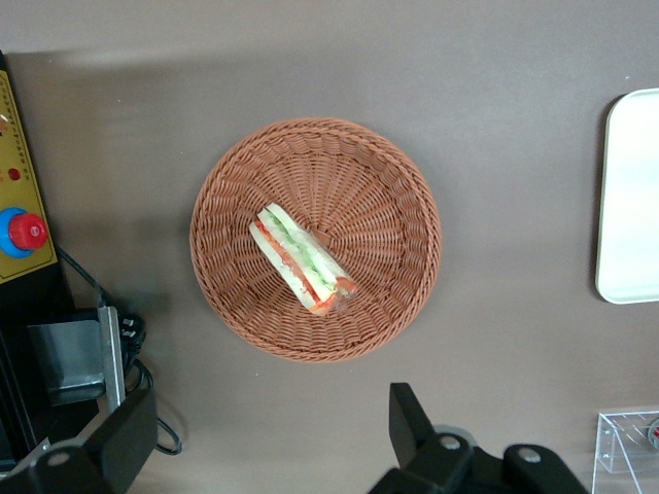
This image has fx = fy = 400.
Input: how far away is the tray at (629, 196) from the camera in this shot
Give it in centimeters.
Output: 49.6 centimeters
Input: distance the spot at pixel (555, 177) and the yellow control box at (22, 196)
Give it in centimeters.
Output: 65.1 centimeters
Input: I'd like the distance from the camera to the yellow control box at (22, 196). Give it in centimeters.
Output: 47.5 centimeters
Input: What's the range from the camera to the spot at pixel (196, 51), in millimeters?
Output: 468 millimeters
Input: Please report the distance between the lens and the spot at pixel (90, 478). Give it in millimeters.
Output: 95 millimeters
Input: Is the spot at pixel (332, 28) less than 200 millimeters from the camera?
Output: nope
